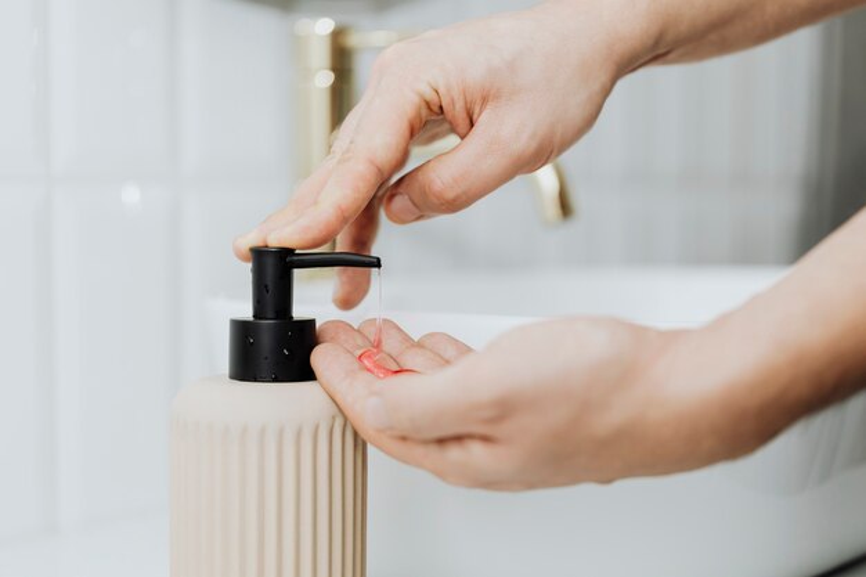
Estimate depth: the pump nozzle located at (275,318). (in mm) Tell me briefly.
630 mm, roughly.
